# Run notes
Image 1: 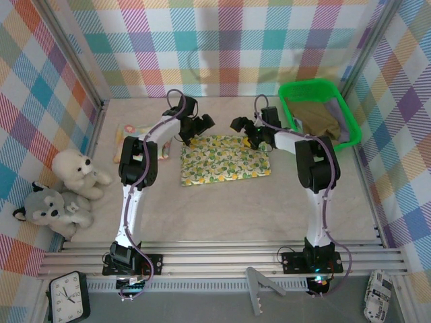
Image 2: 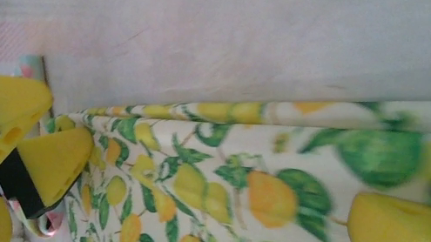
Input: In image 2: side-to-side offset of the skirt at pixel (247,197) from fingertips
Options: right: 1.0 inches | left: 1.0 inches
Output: right: 1.0 inches
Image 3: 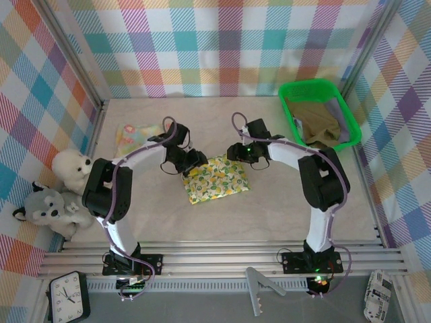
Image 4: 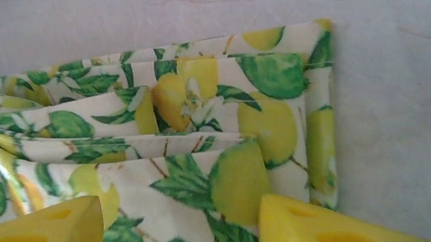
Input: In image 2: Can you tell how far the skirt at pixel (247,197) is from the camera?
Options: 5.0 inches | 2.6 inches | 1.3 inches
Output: 5.0 inches
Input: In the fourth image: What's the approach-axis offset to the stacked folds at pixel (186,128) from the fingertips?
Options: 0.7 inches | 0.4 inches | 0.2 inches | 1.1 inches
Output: 1.1 inches
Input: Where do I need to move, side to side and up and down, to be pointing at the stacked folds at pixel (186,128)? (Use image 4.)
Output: Right: 0.1 inches / up: 0.3 inches.
